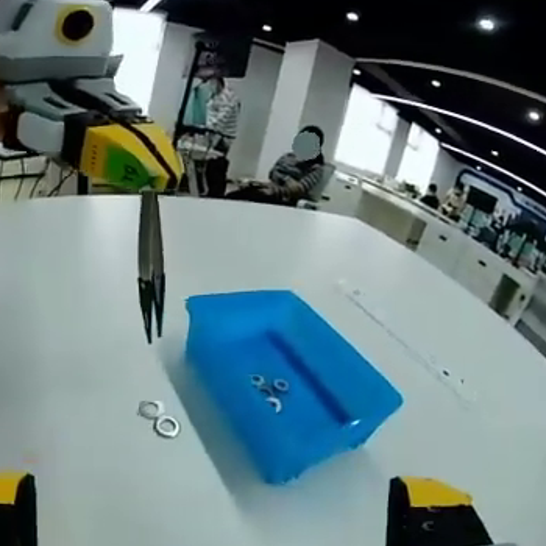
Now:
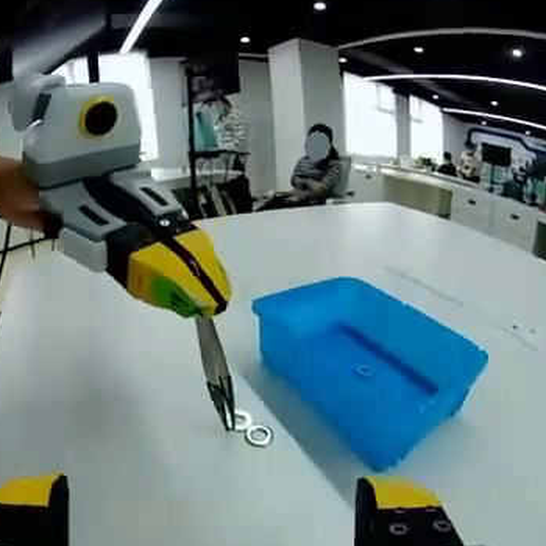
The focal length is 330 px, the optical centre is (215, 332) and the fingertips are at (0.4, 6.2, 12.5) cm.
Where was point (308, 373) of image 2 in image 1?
[226, 377]
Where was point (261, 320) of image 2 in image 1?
[192, 318]
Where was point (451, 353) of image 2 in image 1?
[368, 388]
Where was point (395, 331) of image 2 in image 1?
[320, 354]
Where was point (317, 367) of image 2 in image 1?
[237, 373]
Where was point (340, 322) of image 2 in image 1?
[272, 332]
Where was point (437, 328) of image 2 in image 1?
[360, 361]
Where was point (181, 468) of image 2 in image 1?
[92, 444]
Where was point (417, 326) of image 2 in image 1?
[342, 355]
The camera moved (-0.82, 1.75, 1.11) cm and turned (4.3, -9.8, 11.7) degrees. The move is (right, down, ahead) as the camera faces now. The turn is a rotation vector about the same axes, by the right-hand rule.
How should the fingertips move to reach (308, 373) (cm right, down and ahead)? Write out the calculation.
Match in image 1: (226, 377)
Lens distortion: small
Without the rotation = (226, 377) rotated by (-4.3, 9.8, -11.7) degrees = (295, 395)
Disparity in y = 395 - 373 = 22 px
Pixels from centre = 395 - 332 = 63 px
Depth = (focal length * move down - pixels from centre * move ahead) / disparity = (330 * 1.75 - 63 * 1.11) / 22 = (577.5 - 69.93) / 22 = 507.57 / 22 = 23.1 cm
Right of the camera ~ 6.7 cm
Down from the camera ~ 3.0 cm
From the fingertips = (right, down, depth) - fingertips = (6.7, 3.0, 23.1) - (0.4, 6.2, 12.5) = (6.3, -3.2, 10.6) cm
Would closing now pinch that exact spot? no
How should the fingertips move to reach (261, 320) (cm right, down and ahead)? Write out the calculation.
Match in image 1: (192, 318)
Lens distortion: small
Without the rotation = (192, 318) rotated by (-4.3, 9.8, -11.7) degrees = (248, 342)
Disparity in y = 342 - 320 = 22 px
Pixels from centre = 342 - 332 = 10 px
Depth = (focal length * move down - pixels from centre * move ahead) / disparity = (330 * 1.75 - 10 * 1.11) / 22 = (577.5 - 11.1) / 22 = 566.4 / 22 = 25.7 cm
Right of the camera = (x - centre x) * depth / focal length = (261 - 215) * 25.7 / 330 = 3.6 cm
Down from the camera = (y - centre y) * depth / focal length = (320 - 332) * 25.7 / 330 = -0.9 cm
From the fingertips = (right, down, depth) - fingertips = (3.6, -0.9, 25.7) - (0.4, 6.2, 12.5) = (3.2, -7.1, 13.2) cm
Would closing now pinch that exact spot? no
